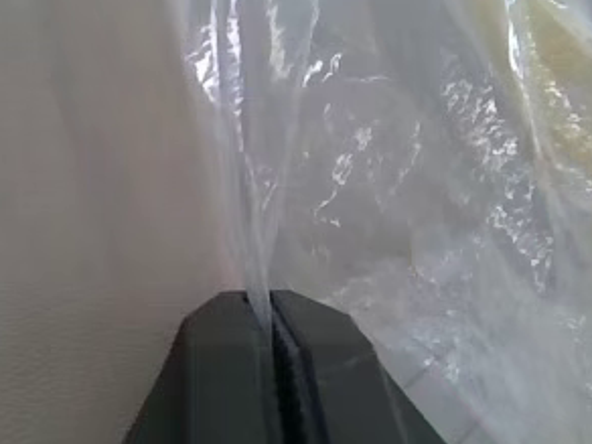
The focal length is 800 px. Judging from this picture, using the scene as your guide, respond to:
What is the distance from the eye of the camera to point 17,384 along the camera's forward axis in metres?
0.087

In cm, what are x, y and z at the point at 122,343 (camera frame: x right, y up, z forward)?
(-2.1, -1.5, 9.6)

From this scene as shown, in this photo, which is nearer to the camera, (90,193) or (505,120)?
(90,193)

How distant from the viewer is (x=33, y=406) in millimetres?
87

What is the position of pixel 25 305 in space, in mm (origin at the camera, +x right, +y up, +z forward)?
(-31, -10, 90)

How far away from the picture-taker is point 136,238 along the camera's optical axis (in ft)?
0.333

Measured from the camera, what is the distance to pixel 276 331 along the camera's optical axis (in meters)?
0.081

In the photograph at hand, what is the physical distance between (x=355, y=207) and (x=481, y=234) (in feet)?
0.080

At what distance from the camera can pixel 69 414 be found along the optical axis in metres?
0.089

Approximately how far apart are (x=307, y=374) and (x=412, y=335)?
1.75 inches

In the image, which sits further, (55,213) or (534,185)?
(534,185)

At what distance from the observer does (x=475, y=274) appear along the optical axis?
12.7 centimetres

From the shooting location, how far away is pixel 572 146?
0.153m

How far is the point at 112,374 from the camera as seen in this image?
0.094 m

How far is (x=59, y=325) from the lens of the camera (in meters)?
0.092

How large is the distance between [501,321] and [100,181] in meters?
0.064

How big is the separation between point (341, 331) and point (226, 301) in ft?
0.044

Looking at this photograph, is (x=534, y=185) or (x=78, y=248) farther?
(x=534, y=185)

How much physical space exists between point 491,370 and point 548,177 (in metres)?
0.041

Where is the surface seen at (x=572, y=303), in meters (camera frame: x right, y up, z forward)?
(0.044, -0.013, 0.137)
